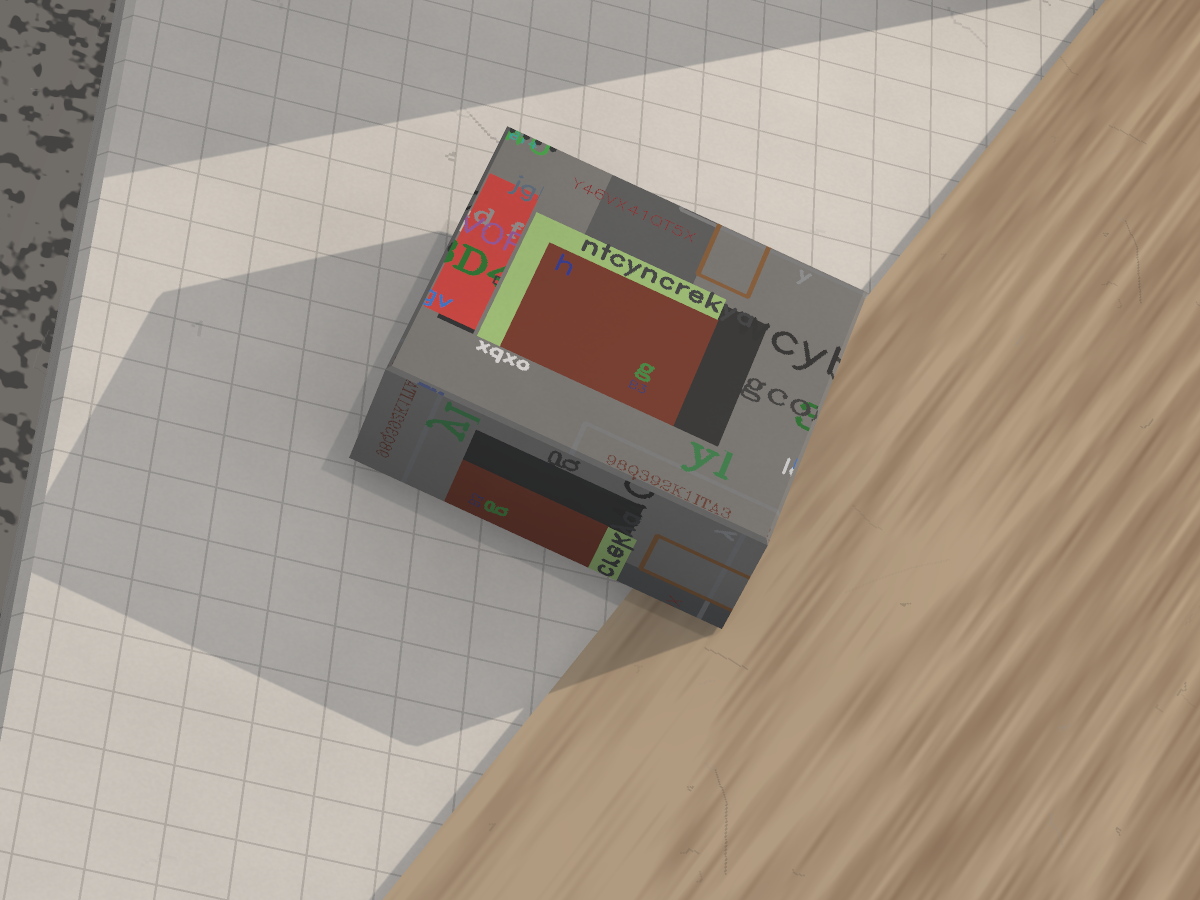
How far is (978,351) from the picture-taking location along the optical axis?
879mm

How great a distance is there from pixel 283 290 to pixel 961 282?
14.7cm

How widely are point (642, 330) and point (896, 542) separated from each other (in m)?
0.07

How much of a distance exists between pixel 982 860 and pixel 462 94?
0.654 feet

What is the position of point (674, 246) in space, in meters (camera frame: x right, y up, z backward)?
(0.014, 0.040, -0.831)

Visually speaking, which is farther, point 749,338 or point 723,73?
point 723,73

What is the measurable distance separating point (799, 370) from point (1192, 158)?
0.503 ft

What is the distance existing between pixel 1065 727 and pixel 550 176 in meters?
0.15

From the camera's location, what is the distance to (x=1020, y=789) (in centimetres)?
81.1

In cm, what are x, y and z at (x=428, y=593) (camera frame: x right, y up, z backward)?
(-3.2, -2.7, -80.1)

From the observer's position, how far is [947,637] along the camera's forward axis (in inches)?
32.65

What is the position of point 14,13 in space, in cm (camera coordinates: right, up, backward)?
(-25.6, 19.1, -186.8)

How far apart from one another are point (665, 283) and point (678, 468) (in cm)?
4.5

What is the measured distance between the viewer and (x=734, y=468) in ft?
2.63

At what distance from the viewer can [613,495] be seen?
796 millimetres

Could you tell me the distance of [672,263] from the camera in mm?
828

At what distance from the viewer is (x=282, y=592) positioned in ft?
2.60

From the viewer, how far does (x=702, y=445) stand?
0.80m

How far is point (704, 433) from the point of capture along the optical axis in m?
0.80

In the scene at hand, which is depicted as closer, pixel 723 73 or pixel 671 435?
pixel 671 435
